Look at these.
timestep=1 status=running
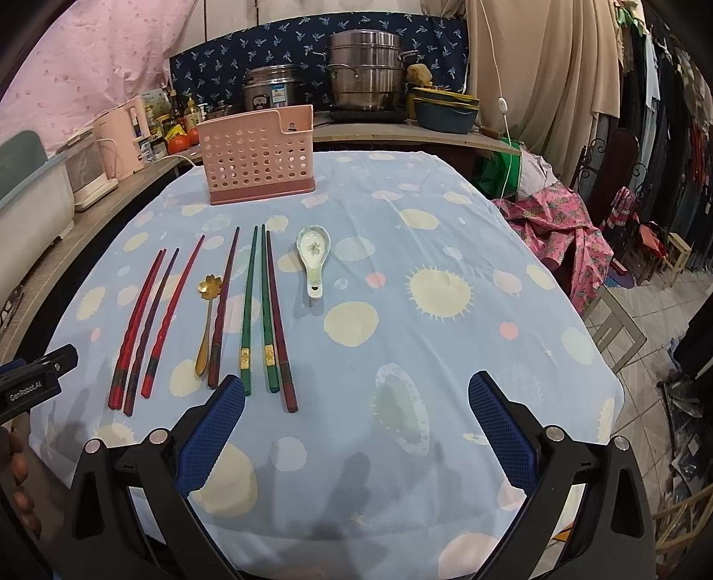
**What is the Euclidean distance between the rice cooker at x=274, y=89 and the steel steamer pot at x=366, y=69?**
about 34.8 cm

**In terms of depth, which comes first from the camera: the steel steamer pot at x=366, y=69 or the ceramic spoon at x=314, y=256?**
the ceramic spoon

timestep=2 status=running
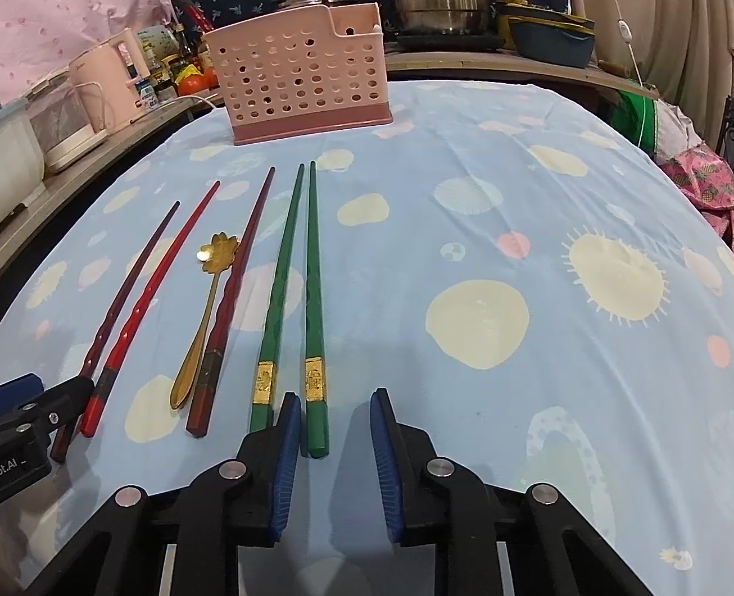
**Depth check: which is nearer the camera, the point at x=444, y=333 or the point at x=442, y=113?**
the point at x=444, y=333

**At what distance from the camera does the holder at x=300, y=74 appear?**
about 30.7 cm

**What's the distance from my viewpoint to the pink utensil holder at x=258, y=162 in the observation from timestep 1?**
about 37.6 cm

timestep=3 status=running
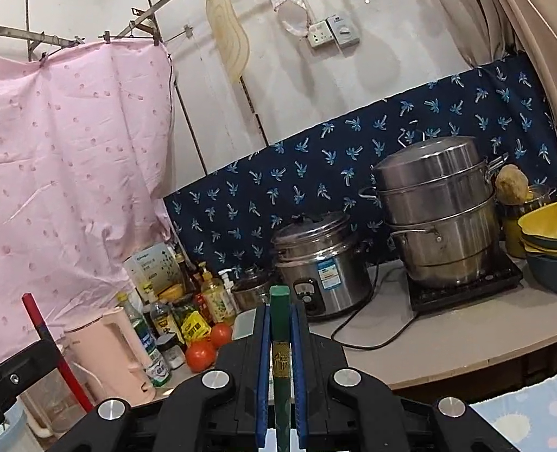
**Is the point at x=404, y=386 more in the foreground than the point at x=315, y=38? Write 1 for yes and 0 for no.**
1

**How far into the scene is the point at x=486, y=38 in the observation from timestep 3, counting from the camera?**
about 82.8 cm

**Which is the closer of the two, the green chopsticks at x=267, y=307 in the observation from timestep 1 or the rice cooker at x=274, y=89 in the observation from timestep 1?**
the green chopsticks

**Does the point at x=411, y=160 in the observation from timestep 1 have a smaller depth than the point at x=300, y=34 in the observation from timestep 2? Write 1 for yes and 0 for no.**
0

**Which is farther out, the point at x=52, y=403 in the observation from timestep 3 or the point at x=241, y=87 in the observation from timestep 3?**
the point at x=241, y=87 in the observation from timestep 3

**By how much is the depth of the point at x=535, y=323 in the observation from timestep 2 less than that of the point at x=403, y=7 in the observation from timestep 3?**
84.1 cm

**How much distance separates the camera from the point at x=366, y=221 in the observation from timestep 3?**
about 110.4 cm

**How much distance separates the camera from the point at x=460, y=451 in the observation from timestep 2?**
about 10.9 cm

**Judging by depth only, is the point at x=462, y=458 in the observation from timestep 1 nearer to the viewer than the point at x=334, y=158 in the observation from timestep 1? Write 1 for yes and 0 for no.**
1

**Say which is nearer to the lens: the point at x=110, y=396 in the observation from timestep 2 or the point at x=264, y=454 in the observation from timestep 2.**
the point at x=264, y=454 in the observation from timestep 2

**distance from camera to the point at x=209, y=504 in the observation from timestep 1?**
about 12.4 cm

